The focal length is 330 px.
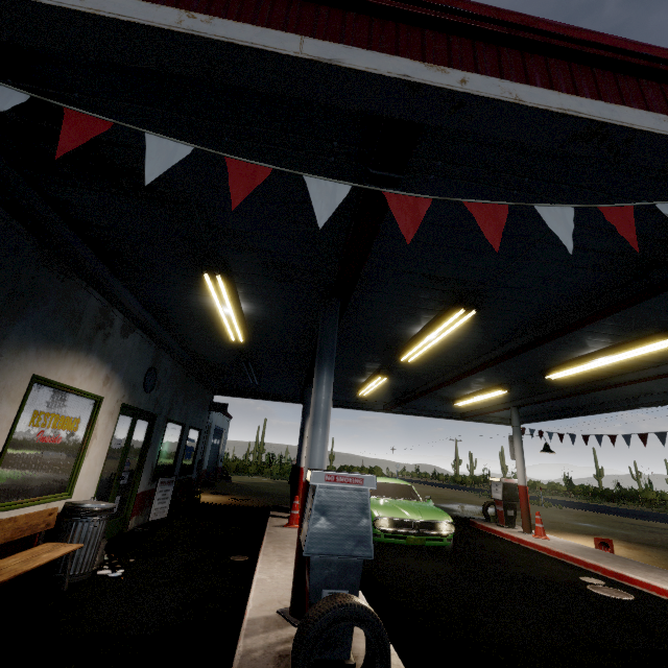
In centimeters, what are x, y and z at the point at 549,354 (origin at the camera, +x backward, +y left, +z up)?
(-708, -457, -43)

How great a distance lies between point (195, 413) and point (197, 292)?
7.40 m

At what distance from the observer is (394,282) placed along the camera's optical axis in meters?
4.82

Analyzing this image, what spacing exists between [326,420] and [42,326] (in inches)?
149

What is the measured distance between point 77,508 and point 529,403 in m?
11.8

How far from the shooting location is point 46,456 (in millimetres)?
4656

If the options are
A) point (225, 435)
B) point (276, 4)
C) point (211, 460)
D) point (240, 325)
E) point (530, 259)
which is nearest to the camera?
point (276, 4)

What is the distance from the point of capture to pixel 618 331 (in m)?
5.75

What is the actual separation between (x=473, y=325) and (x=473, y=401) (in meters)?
6.36

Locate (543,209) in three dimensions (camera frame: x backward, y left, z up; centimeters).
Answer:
(-223, -140, 83)

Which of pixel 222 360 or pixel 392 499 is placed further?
pixel 222 360

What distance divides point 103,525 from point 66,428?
155 centimetres

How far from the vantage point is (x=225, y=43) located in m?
1.90

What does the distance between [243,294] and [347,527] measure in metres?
3.87

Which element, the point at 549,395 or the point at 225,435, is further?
the point at 225,435

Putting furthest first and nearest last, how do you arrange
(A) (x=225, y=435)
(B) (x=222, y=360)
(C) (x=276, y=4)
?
(A) (x=225, y=435) > (B) (x=222, y=360) > (C) (x=276, y=4)

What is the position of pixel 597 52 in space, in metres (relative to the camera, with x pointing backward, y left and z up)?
(-2.31, -1.82, 1.94)

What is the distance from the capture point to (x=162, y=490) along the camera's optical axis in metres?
8.26

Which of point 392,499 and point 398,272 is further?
point 392,499

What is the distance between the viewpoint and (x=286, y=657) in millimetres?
2928

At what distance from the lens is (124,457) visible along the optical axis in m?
7.01

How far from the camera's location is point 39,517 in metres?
4.36

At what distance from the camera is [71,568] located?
15.0 ft
